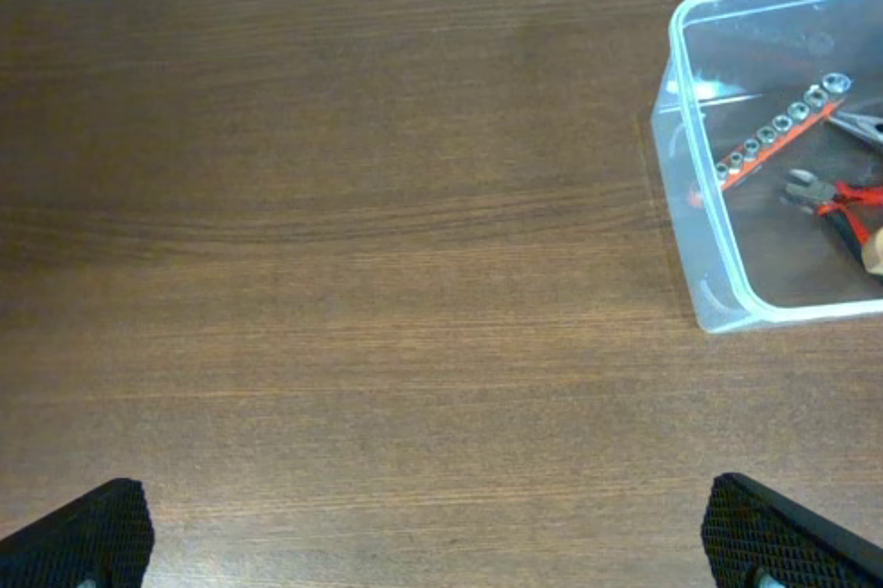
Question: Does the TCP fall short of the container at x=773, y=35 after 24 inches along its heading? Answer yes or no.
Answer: No.

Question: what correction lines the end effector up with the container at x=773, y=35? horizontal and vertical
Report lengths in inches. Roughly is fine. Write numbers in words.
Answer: Right: eight inches, up: two inches.

